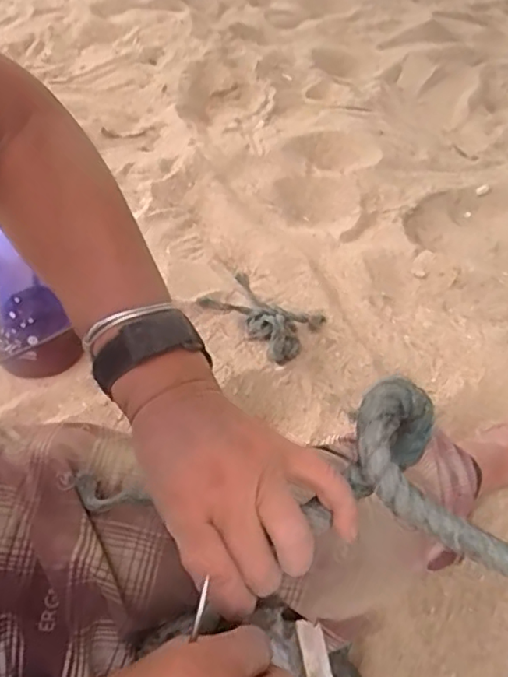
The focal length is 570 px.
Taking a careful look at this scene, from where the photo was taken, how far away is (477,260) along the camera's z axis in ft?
3.06

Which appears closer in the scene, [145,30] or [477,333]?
[477,333]

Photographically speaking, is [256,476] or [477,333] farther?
[477,333]

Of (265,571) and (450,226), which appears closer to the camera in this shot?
(265,571)

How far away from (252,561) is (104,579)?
118mm

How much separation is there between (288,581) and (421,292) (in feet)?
2.13

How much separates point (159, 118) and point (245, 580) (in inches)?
44.44

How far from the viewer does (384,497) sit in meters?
0.30

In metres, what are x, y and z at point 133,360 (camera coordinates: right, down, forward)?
(-0.066, 0.012, 0.314)

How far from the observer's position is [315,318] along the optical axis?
879 mm

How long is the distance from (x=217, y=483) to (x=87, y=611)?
13.9 cm

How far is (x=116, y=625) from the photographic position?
34.5 cm

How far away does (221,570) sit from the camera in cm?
26.2

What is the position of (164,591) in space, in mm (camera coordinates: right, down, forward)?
(-53, 151, 348)

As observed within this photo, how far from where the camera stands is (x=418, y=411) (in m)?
0.31

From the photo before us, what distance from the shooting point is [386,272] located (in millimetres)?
933

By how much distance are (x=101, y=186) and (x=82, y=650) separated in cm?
27.4

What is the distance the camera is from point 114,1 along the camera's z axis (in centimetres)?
162.6

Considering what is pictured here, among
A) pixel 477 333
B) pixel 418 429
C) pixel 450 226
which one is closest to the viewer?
pixel 418 429

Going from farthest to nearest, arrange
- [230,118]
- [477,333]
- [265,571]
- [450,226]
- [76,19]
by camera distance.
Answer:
[76,19], [230,118], [450,226], [477,333], [265,571]

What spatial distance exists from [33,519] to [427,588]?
0.46 m

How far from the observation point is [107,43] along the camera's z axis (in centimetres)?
137.6

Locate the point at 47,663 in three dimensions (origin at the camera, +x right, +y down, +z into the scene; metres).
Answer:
(-0.118, 0.186, 0.335)
